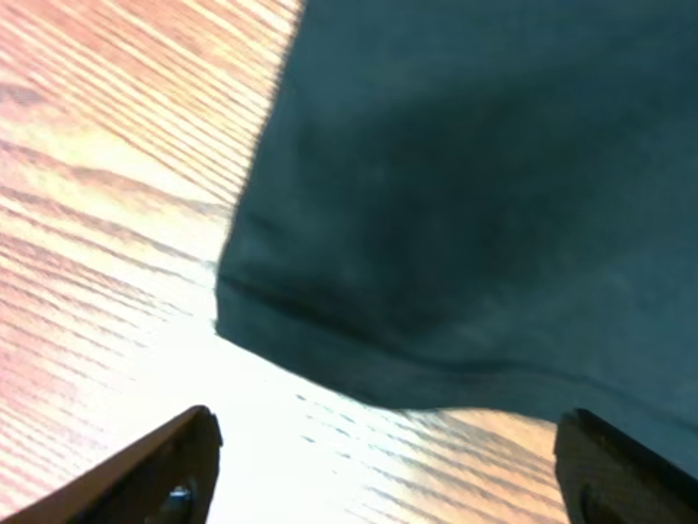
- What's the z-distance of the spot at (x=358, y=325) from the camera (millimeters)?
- Approximately 168 mm.
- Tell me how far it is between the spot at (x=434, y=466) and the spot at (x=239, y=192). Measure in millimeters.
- Approximately 123 mm.
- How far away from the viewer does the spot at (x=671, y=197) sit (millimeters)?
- Approximately 139 mm.
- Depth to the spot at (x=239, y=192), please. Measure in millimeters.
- Approximately 164 mm.
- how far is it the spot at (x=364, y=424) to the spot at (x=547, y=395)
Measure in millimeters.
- Approximately 67 mm.
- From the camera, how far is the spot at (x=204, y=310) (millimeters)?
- Approximately 177 mm.
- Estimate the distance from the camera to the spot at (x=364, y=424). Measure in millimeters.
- Approximately 177 mm.
